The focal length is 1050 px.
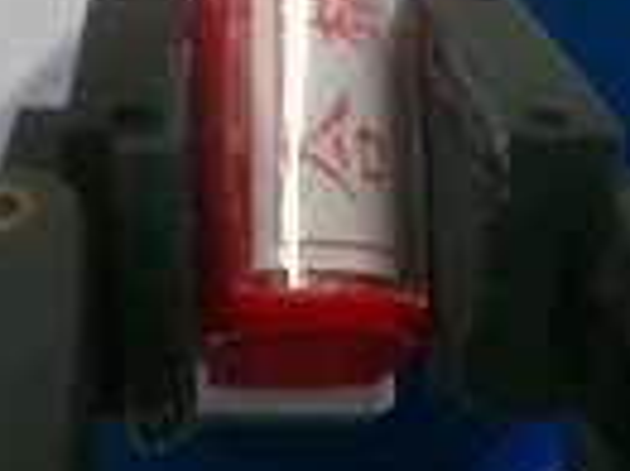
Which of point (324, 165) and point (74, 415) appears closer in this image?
point (74, 415)

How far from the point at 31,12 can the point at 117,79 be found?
9.0 centimetres

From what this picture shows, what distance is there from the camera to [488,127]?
86 mm

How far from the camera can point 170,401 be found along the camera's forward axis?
0.306 feet

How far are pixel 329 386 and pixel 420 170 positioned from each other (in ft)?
0.077

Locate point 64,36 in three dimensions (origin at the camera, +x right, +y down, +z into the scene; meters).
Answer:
(-0.042, -0.033, 0.170)

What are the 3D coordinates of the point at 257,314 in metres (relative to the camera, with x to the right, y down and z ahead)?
(-0.005, 0.007, 0.093)

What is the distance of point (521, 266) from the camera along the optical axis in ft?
0.288

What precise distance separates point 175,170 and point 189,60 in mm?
25

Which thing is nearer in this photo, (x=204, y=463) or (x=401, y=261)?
(x=401, y=261)

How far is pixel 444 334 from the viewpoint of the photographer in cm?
9.8

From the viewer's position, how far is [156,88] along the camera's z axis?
8.9 cm

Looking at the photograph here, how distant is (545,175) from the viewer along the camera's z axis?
84 mm

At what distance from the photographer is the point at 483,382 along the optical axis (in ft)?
0.307

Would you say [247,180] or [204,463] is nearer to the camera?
[247,180]

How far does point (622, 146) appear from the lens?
0.085 m

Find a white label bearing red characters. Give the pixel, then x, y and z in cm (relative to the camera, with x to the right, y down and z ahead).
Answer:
[300, 122], at (-0.2, -1.1, 9.7)
